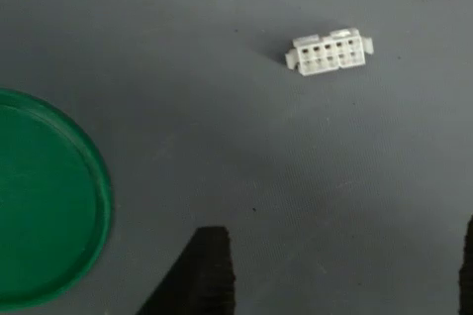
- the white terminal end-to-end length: 3 cm
